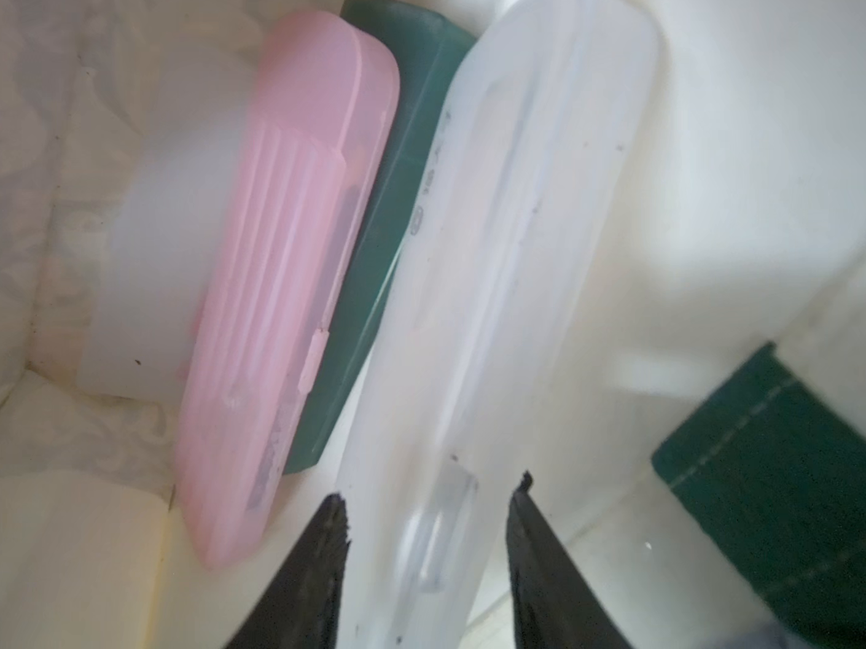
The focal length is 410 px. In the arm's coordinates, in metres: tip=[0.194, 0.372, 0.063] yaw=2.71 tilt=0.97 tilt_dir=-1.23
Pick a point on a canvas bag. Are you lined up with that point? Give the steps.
Canvas bag: at (739, 106)
Going straight down, the gripper lands at: (535, 475)
Error right in the image ≈ 0.060 m
Error up in the image ≈ 0.087 m
Image right, in the arm's axes = (cos(yaw), sin(yaw)) = (cos(2.71), sin(2.71)) = (-0.908, 0.418)
Image up, in the arm's axes = (-sin(yaw), cos(yaw)) = (-0.418, -0.908)
Move = error right × image right + error up × image up = 0.060 × (-0.908, 0.418) + 0.087 × (-0.418, -0.908) = (-0.091, -0.054) m
Target = tip + move = (0.194, 0.372) + (-0.091, -0.054) = (0.103, 0.318) m
Distance to move = √((-0.091)² + (-0.054)²) = 0.106 m
Lined up (within 0.02 m)? 0.106 ≥ 0.02, so no
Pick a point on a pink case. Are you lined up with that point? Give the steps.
Pink case: at (286, 271)
Going straight down, the gripper lands at: (535, 475)
Error right in the image ≈ -0.081 m
Error up in the image ≈ 0.064 m
Image right, in the arm's axes = (cos(yaw), sin(yaw)) = (cos(2.71), sin(2.71)) = (-0.908, 0.418)
Image up, in the arm's axes = (-sin(yaw), cos(yaw)) = (-0.418, -0.908)
Move = error right × image right + error up × image up = -0.081 × (-0.908, 0.418) + 0.064 × (-0.418, -0.908) = (0.047, -0.092) m
Target = tip + move = (0.194, 0.372) + (0.047, -0.092) = (0.241, 0.280) m
Distance to move = √(0.047² + (-0.092)²) = 0.103 m
Lined up (within 0.02 m)? 0.103 ≥ 0.02, so no
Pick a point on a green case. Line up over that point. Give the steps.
Green case: at (406, 182)
Going straight down, the gripper lands at: (535, 475)
Error right in the image ≈ -0.041 m
Error up in the image ≈ 0.094 m
Image right, in the arm's axes = (cos(yaw), sin(yaw)) = (cos(2.71), sin(2.71)) = (-0.908, 0.418)
Image up, in the arm's axes = (-sin(yaw), cos(yaw)) = (-0.418, -0.908)
Move = error right × image right + error up × image up = -0.041 × (-0.908, 0.418) + 0.094 × (-0.418, -0.908) = (-0.002, -0.102) m
Target = tip + move = (0.194, 0.372) + (-0.002, -0.102) = (0.192, 0.270) m
Distance to move = √((-0.002)² + (-0.102)²) = 0.102 m
Lined up before the move (within 0.02 m)? 0.102 ≥ 0.02, so no
